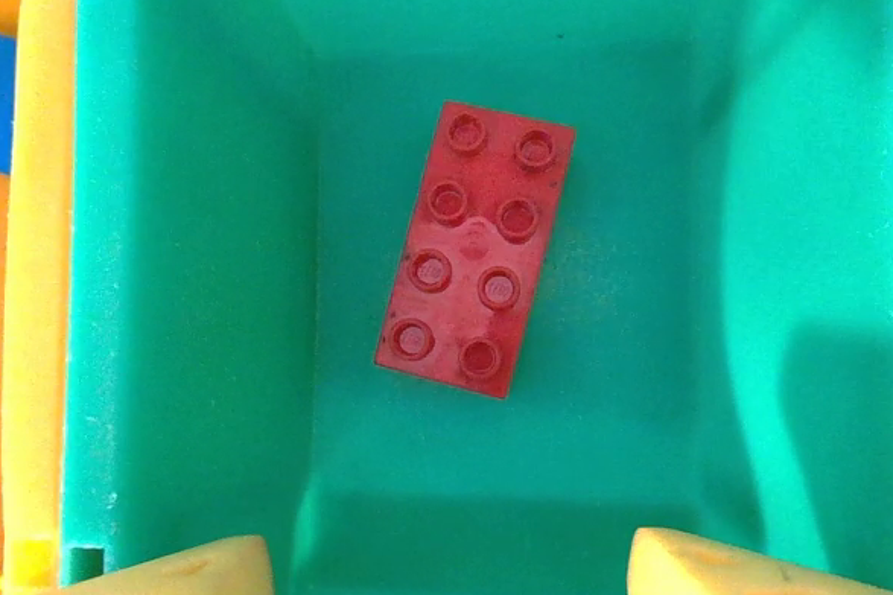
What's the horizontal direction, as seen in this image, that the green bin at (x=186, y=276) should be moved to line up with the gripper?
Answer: right
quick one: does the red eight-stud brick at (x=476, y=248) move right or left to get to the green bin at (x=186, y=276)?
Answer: left
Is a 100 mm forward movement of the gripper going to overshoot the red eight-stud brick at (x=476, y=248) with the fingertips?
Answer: yes
